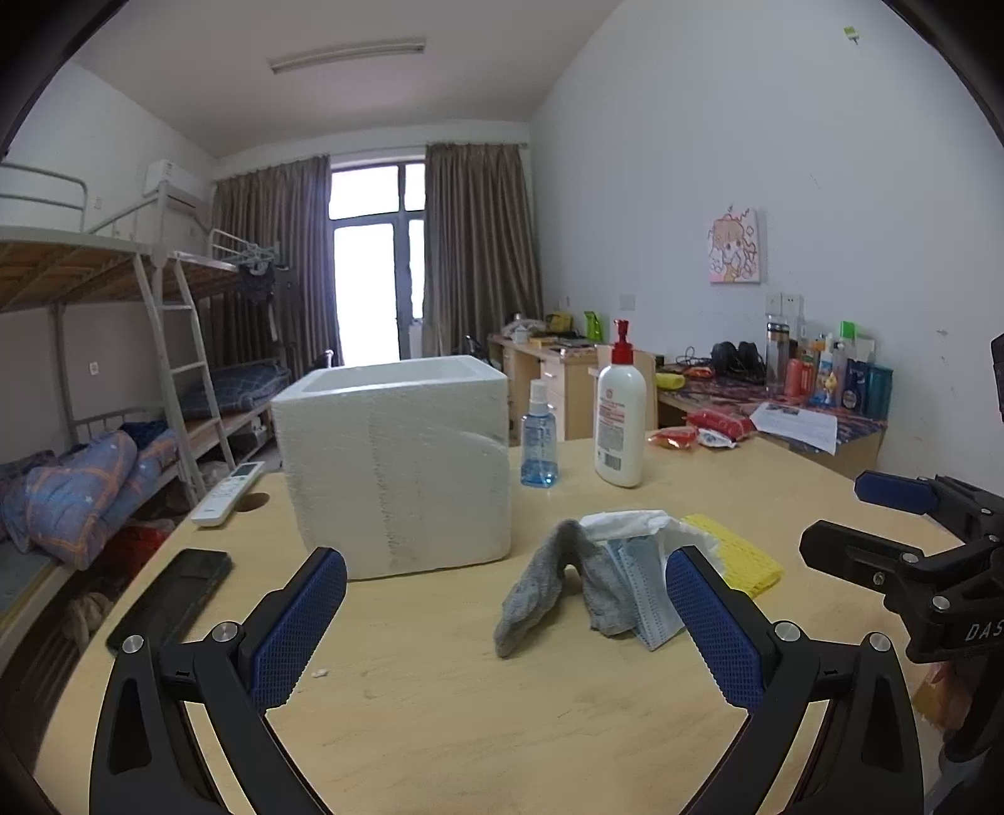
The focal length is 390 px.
Question: Find a blue face mask. Give the pixel, then the depth in inches.
Answer: [647, 596], 8 inches

Question: Where in the image do you see the blue spray bottle, and how far from the camera (in inches)?
Answer: [538, 438], 18 inches

Question: Where in the image can you see a wooden table?
Answer: [471, 690]

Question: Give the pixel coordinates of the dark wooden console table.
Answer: This photo doesn't show any dark wooden console table.

